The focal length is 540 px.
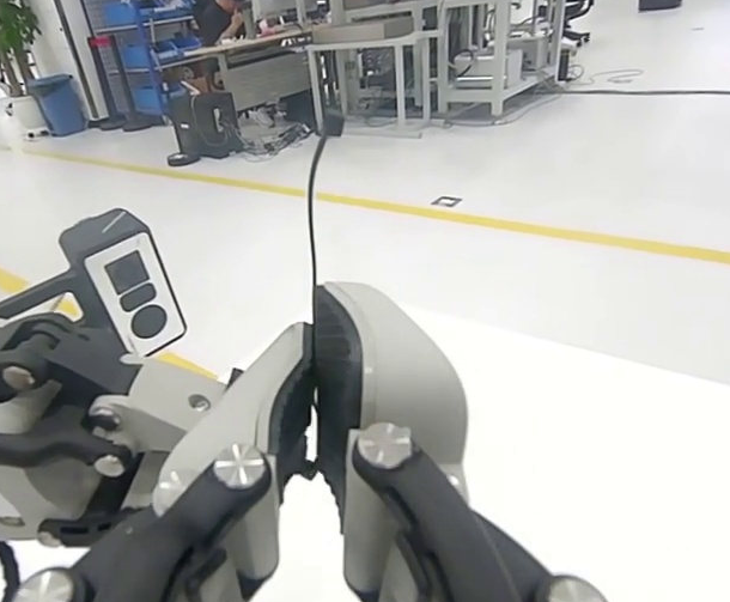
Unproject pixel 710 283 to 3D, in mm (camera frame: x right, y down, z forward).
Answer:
(1150, -54, 1936)

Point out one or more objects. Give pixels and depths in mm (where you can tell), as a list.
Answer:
- zip tie (312, 235)
- tabletop (697, 567): 357 mm

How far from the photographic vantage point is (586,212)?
8.206 ft

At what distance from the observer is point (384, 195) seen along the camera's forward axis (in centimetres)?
294.1

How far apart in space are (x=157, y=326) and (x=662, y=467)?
1.281ft

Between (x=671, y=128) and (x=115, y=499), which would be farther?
(x=671, y=128)

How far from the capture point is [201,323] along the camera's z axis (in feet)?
6.47

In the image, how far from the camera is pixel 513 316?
185.2cm

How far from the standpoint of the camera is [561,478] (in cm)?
42.4

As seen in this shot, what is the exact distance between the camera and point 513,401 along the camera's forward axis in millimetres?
503

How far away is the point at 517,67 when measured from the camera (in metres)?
4.14

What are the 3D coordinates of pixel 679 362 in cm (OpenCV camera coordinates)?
(86.8, 17.7, 158.9)

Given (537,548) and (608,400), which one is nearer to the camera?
(537,548)

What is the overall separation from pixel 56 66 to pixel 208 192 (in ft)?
9.93

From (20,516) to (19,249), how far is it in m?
3.19

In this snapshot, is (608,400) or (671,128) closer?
(608,400)

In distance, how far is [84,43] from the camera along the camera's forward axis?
184.87 inches

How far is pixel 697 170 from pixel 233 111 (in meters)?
2.94
